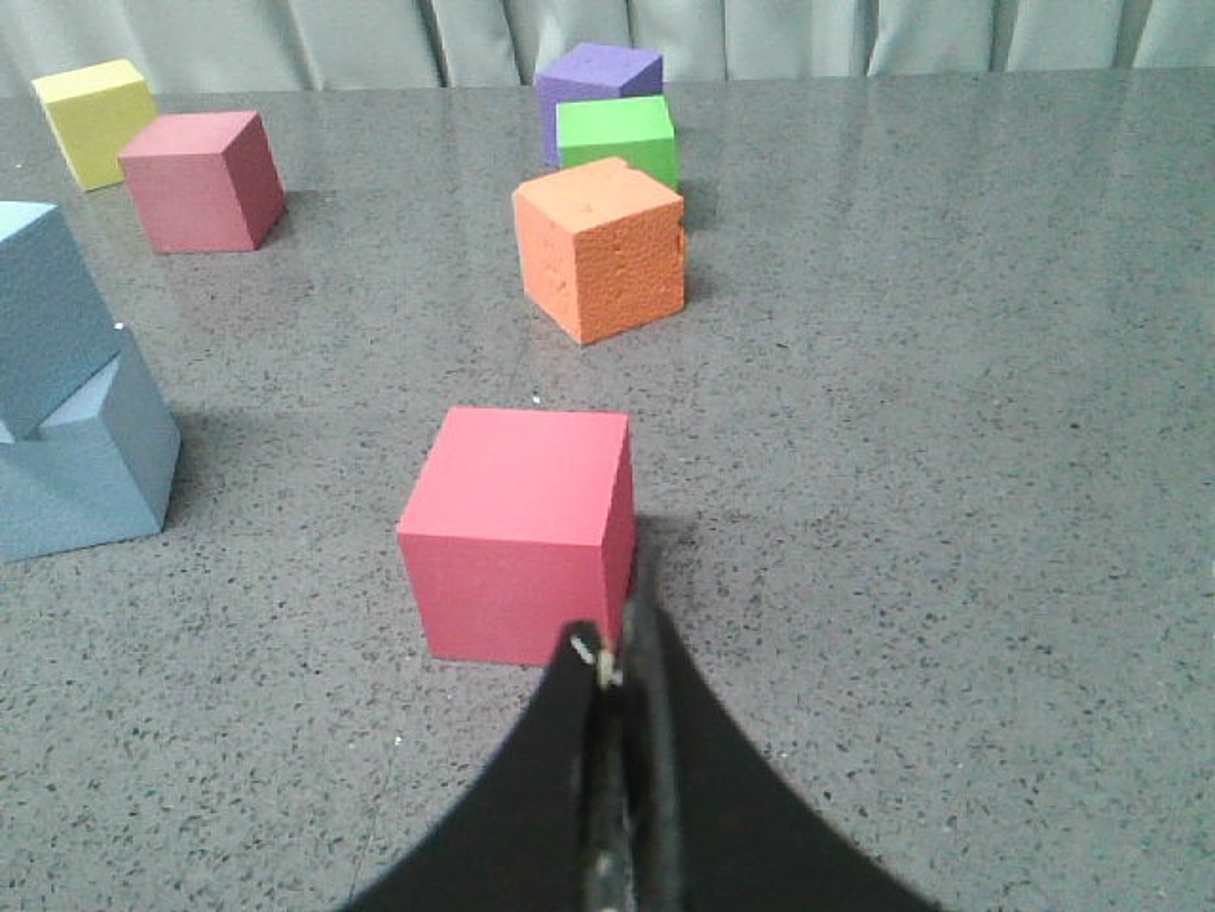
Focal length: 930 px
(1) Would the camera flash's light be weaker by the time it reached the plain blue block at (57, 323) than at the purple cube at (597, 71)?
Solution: no
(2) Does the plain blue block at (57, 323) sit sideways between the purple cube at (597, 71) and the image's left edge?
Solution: yes
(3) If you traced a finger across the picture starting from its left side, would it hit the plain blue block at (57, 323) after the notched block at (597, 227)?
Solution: no
